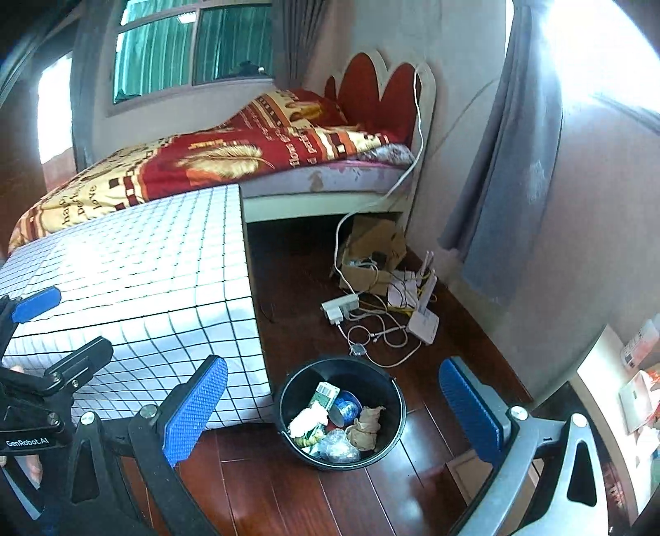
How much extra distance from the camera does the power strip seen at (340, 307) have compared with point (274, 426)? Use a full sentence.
Relative to point (274, 426), the power strip seen at (340, 307) is further back by 11.7 in.

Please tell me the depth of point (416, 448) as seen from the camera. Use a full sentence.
Point (416, 448) lies at roughly 22.0 in from the camera.

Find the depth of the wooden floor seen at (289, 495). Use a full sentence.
Measured from the camera, the wooden floor seen at (289, 495) is 17.6 in away.

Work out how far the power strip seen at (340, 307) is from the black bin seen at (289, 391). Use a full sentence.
The segment joining the power strip seen at (340, 307) and the black bin seen at (289, 391) has a length of 18.3 in.

